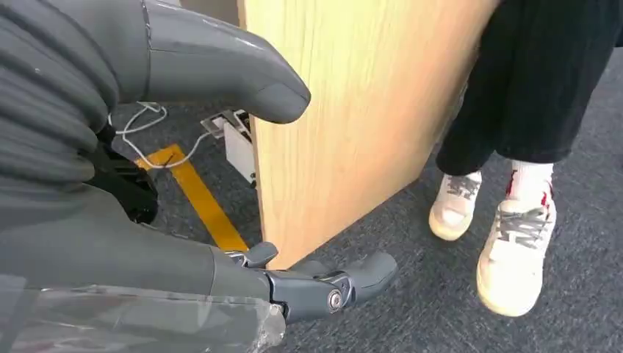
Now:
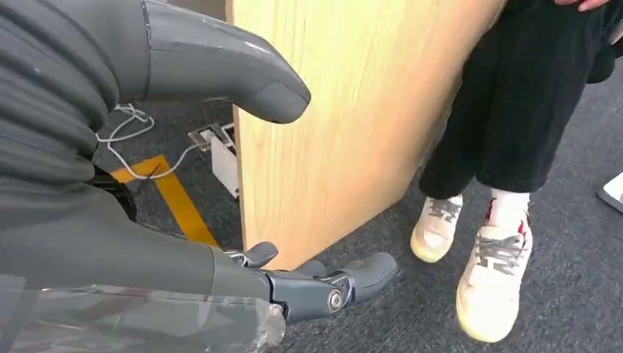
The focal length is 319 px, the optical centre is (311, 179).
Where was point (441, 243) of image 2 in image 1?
[461, 221]
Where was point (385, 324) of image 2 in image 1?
[406, 303]
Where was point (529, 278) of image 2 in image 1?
[553, 253]
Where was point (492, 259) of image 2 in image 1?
[514, 233]
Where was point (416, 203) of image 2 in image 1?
[433, 181]
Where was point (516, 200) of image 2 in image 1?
[539, 171]
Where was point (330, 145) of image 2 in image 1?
[345, 124]
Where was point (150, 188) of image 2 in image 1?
[166, 177]
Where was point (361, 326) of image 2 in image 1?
[381, 305]
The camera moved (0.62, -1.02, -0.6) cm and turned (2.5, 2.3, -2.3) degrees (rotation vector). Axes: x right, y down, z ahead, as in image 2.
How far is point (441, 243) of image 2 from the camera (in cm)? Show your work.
Match in image 1: (461, 221)
Lens distortion: small
Corrected for the turn = (461, 221) rotated by (-2.5, -2.3, 2.3) degrees = (445, 240)
Disparity in x = 445 − 441 = 4 px, too small to triangulate
Depth by eye ≈ 85.5 cm
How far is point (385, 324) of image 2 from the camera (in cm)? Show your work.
Match in image 1: (406, 303)
Lens distortion: small
Corrected for the turn = (406, 303) rotated by (-2.5, -2.3, 2.3) degrees = (388, 321)
Disparity in x = 388 − 385 = 3 px, too small to triangulate
Depth by eye ≈ 76.2 cm
